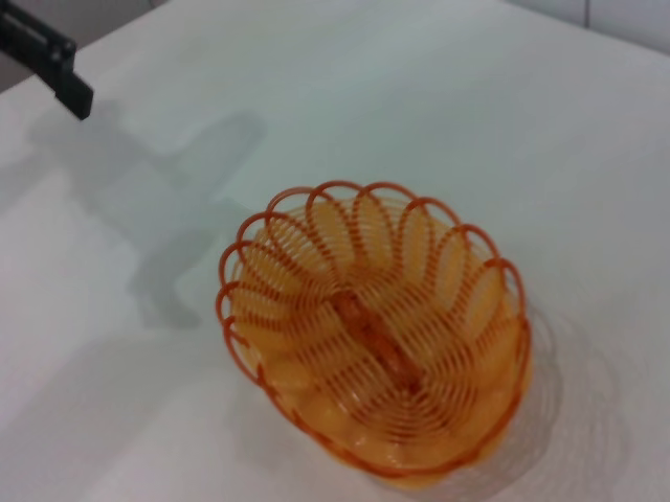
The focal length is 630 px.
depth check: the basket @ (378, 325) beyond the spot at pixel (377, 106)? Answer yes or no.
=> no
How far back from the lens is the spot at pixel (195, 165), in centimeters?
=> That's 50.8 centimeters.
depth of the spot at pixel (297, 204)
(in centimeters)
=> Close to 44.9 centimeters.
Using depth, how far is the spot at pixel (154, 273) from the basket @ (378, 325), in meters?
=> Estimated: 0.175 meters.
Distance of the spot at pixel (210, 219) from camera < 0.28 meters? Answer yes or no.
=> no
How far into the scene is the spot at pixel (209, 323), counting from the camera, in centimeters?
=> That's 39.5 centimeters.
